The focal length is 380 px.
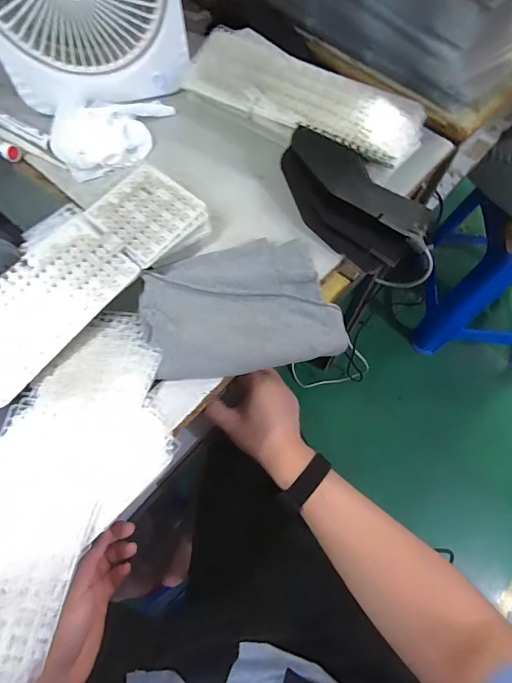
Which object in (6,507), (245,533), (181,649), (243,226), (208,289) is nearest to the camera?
(6,507)

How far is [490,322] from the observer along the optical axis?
131.4 cm

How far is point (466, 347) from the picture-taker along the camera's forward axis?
1340 mm

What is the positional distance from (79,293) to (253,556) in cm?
46.5

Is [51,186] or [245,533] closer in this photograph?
[51,186]

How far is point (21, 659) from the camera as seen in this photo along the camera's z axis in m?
0.239

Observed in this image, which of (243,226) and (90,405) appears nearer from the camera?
(90,405)

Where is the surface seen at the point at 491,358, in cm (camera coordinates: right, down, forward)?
(79.5, 5.6, 129.6)

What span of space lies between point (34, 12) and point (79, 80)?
0.210 feet

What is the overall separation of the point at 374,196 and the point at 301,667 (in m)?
0.459

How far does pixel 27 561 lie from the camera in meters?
0.256

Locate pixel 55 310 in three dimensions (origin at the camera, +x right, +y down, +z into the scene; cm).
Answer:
(-16.6, -2.6, 31.7)

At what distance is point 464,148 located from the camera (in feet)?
2.309

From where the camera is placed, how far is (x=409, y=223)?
0.347m

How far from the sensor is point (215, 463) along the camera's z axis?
0.626m

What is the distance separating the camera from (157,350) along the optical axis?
0.321m

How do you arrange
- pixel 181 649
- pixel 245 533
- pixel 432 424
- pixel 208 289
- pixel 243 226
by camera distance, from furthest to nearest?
1. pixel 432 424
2. pixel 245 533
3. pixel 181 649
4. pixel 243 226
5. pixel 208 289

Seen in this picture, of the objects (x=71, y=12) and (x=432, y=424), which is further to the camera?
(x=432, y=424)

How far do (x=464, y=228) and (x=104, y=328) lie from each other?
1.542m

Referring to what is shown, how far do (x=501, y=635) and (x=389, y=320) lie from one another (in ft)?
3.503

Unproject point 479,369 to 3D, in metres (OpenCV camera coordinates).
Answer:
(0.773, 0.098, 1.326)

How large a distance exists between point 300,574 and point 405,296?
96.1 centimetres

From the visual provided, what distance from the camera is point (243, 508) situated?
1.979 feet
